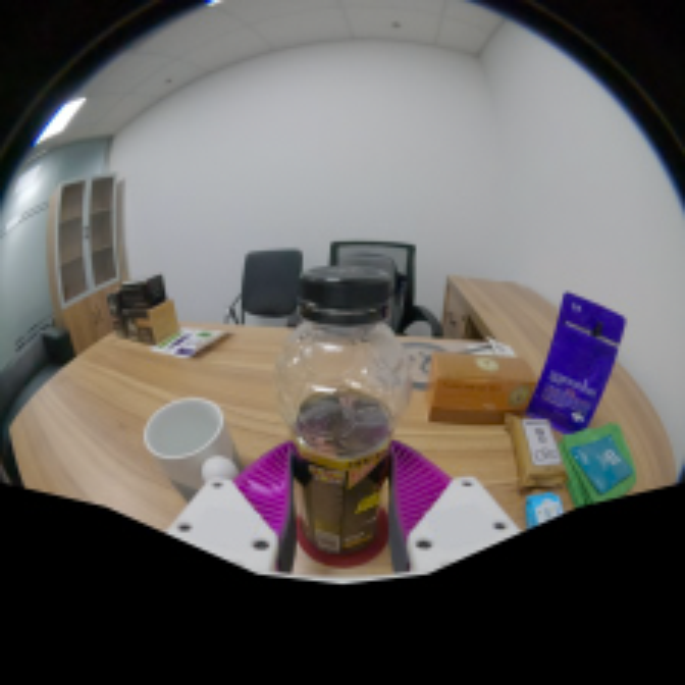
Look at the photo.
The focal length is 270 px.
Input: Pick the farther one: the spot at (518, 224) or the spot at (148, 197).
Output: spot at (148, 197)
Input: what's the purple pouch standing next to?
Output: it's next to the orange-brown box on the table.
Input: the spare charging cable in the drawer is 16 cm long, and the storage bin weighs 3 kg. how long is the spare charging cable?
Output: 16 cm
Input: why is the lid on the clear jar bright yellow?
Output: it isn't, the lid is black
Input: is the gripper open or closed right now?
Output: partly open, around a jar
Input: The spot at (328, 423) closer than the spot at (518, 448)?
Output: Yes
Input: Checking: how far is the white mug seen at (185, 438) from my camera right now in centimetres? Leave out the unit.
Output: 24.6
